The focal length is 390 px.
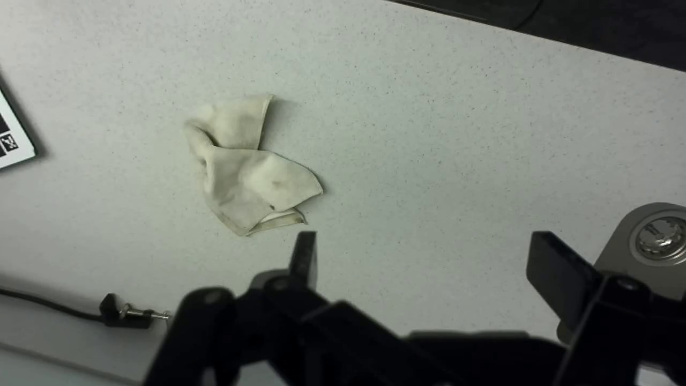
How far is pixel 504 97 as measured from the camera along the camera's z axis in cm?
48.1

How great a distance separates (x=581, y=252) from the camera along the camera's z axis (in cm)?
55.0

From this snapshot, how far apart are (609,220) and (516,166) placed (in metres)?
0.147

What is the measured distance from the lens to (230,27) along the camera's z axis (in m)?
0.493

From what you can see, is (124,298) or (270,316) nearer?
(270,316)

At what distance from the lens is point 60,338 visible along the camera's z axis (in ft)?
2.199

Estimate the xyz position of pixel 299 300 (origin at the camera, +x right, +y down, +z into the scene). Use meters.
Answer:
(-0.012, 0.029, 0.108)

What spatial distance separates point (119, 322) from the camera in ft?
2.240

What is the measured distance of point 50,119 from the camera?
1.896 ft

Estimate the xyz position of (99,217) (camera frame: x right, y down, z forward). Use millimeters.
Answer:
(-398, 37, 640)

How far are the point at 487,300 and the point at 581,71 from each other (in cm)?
34.4

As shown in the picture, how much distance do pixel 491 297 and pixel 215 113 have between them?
480 millimetres

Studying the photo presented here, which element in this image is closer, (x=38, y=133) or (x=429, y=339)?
(x=429, y=339)

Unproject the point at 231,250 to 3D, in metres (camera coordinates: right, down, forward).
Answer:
(-0.182, 0.090, 0.633)

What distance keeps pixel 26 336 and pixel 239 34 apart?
2.027 feet

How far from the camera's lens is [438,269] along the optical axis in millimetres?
593

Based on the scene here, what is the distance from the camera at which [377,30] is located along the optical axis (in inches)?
18.55

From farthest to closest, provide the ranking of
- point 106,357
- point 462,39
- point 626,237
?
point 106,357 → point 626,237 → point 462,39

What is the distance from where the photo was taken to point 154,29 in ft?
1.664

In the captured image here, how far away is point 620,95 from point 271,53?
1.384 ft

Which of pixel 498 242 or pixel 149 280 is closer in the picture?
pixel 498 242

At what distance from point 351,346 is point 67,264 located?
783 millimetres

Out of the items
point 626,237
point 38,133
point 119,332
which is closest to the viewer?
point 626,237
